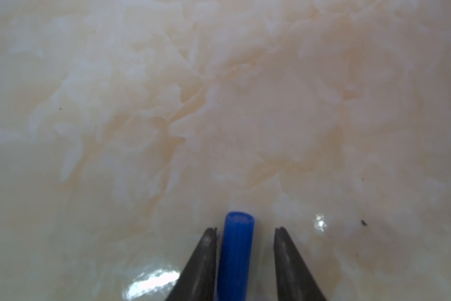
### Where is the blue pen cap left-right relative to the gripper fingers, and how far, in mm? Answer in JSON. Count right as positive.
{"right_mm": -2}

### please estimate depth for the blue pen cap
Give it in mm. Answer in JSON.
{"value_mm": 91}

